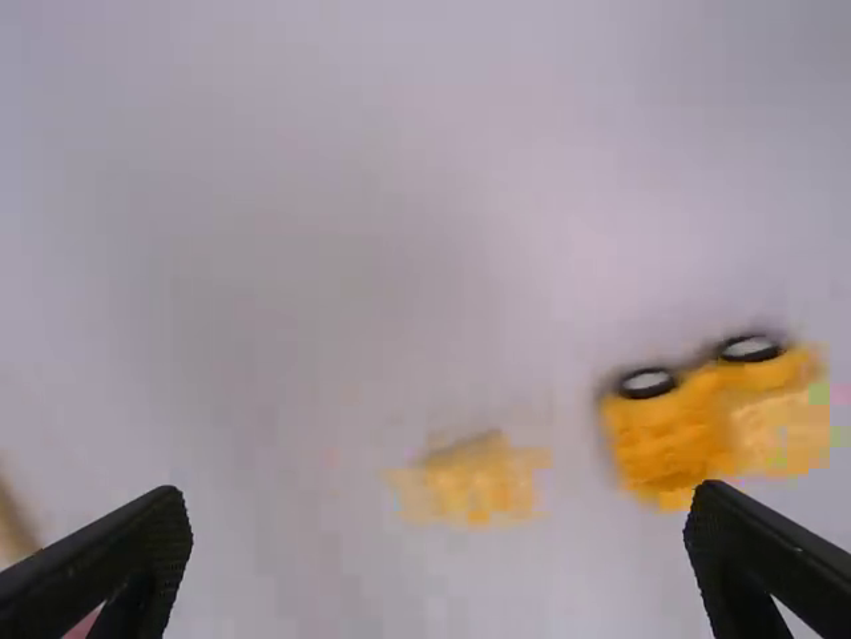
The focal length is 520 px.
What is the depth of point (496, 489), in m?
0.240
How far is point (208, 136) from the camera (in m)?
0.226
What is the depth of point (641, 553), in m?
0.273
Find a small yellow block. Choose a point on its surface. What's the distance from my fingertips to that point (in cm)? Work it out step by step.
Where the fingertips would meet: at (439, 513), depth: about 9.5 cm
Small yellow block: at (478, 483), depth: about 23.8 cm
Ahead = object depth - fingertip depth = 23.8 - 9.5 = 14.3 cm
Right of the fingertips: about 1.8 cm
Down from the fingertips: about 3.9 cm
Distance = sqrt(ahead^2 + right^2 + down^2) = sqrt(14.3^2 + 1.8^2 + 3.9^2) = 14.9 cm
